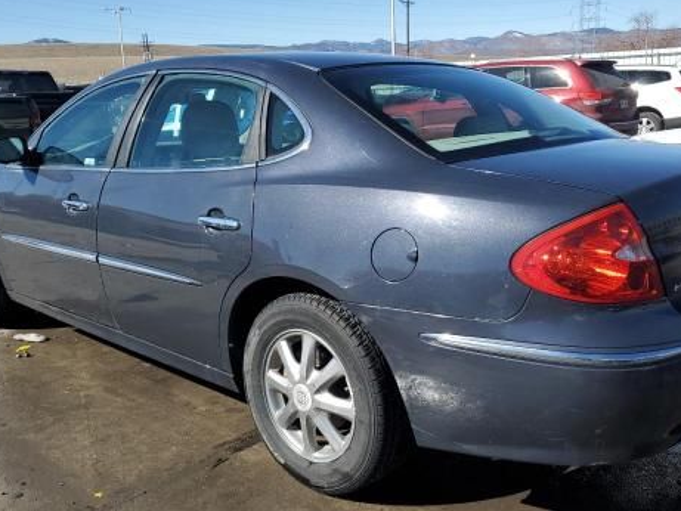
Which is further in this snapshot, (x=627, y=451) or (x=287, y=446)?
(x=287, y=446)

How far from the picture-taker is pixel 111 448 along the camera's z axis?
3498 millimetres

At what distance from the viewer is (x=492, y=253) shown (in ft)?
7.85

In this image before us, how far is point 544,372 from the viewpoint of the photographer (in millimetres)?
2317

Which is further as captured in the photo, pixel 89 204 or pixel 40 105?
pixel 40 105

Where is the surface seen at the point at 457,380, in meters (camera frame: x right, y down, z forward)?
(0.36, 0.39, 2.49)

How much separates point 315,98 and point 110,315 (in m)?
1.61

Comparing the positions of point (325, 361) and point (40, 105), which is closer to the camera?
point (325, 361)

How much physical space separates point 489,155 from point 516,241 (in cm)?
51

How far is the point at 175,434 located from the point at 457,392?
1.60 metres

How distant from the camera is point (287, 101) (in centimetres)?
315

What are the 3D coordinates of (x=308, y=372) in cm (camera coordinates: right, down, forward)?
(-12, 43, 295)

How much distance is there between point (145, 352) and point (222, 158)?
1066mm

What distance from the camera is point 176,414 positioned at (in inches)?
150

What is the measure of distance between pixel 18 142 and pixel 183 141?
59.1 inches

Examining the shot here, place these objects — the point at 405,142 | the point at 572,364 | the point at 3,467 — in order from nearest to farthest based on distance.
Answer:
the point at 572,364 < the point at 405,142 < the point at 3,467

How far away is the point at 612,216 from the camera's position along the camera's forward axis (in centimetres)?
234

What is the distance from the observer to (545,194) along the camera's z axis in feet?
7.93

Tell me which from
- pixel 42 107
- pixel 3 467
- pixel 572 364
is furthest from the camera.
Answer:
pixel 42 107

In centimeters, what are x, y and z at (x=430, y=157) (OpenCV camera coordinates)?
(30, -33, 271)

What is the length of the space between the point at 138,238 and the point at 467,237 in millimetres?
1691

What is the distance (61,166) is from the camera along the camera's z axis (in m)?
4.26

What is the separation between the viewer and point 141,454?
135 inches
